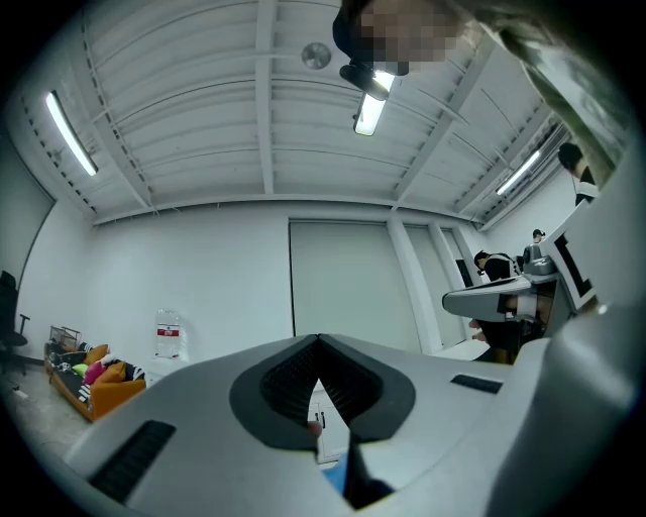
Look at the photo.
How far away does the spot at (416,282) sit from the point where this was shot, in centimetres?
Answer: It's roughly 181.8 centimetres from the lens.
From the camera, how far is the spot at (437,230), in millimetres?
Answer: Looks like 2354 millimetres.
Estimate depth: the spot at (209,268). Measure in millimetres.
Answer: The camera is 1367 millimetres from the spot at (209,268).
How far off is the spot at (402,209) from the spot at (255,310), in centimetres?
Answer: Close to 262.7 centimetres.
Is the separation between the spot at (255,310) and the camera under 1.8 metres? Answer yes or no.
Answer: yes
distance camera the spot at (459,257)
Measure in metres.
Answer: It's roughly 2.430 metres from the lens.
